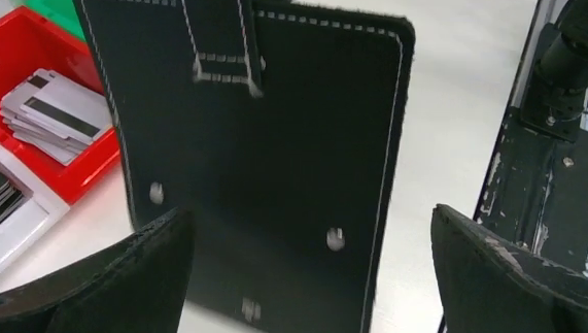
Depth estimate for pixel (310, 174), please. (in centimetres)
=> 14 centimeters.
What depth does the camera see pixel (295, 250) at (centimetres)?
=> 16 centimeters.
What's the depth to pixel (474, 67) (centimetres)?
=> 56 centimeters.
